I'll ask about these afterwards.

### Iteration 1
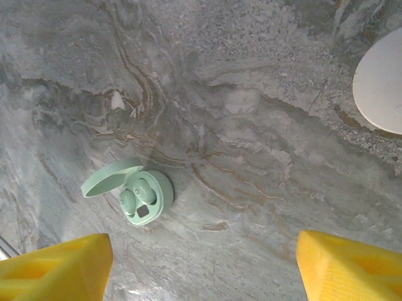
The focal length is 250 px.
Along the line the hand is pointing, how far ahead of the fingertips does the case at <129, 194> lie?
10.2 cm
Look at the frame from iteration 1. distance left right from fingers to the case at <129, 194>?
left: 6.2 cm

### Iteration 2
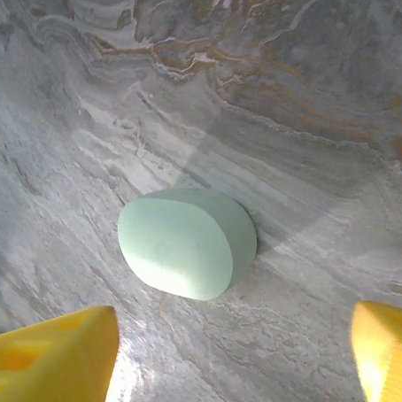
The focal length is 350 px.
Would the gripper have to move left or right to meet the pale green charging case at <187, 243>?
left

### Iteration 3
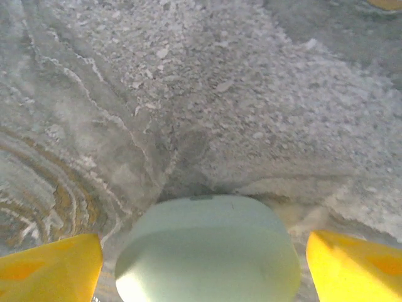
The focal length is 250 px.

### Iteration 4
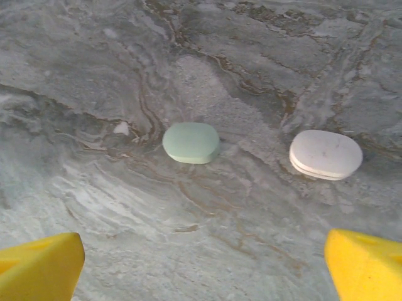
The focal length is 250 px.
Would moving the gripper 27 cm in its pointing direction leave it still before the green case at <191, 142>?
no
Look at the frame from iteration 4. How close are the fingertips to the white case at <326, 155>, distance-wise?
16.7 cm
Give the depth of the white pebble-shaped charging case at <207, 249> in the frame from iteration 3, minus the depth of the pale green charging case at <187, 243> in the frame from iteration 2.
-5.6 cm
